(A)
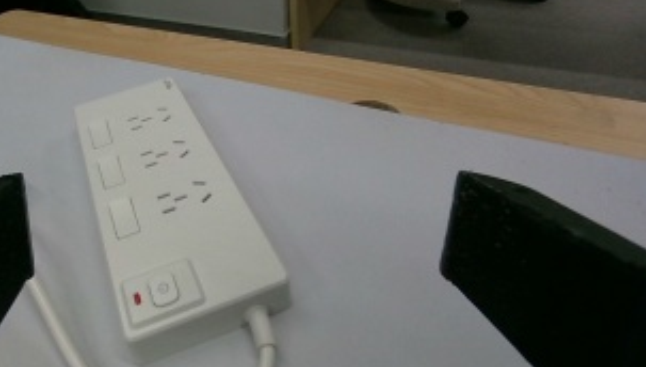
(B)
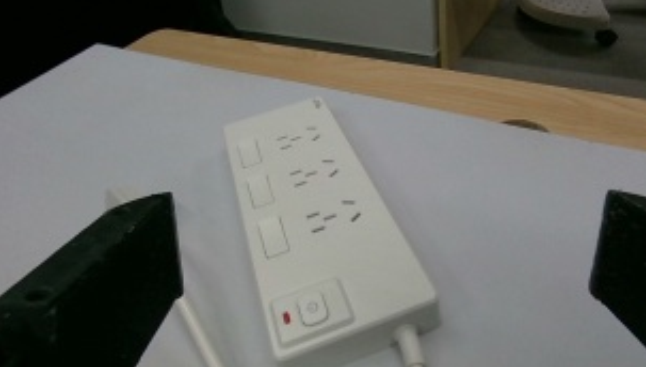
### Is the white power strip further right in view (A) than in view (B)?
no

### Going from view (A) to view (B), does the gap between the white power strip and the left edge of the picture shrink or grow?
grow

